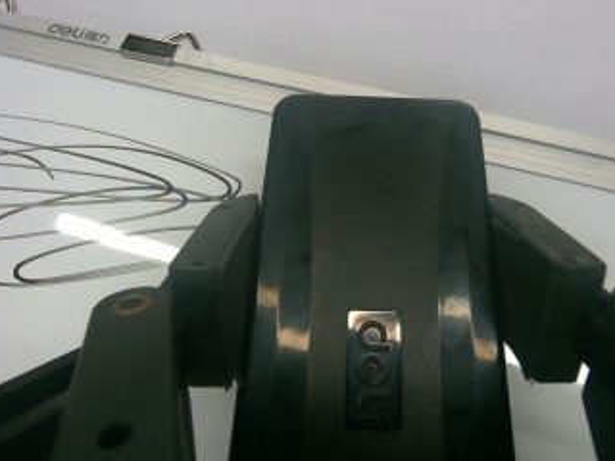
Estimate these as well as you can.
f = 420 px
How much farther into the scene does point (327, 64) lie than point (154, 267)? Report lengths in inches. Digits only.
1.3

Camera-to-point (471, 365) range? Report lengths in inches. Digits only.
2.9

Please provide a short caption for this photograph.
Gripper holding a black object over a whiteboard

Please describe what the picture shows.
A dark two-fingered gripper holds a black, rounded rectangular object bearing a brand label in front of a metal-framed whiteboard with looping dark scribbles on it.

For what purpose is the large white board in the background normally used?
Writing and drawing with markers

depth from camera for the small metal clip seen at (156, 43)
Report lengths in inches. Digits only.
5.6

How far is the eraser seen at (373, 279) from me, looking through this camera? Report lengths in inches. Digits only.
3.2

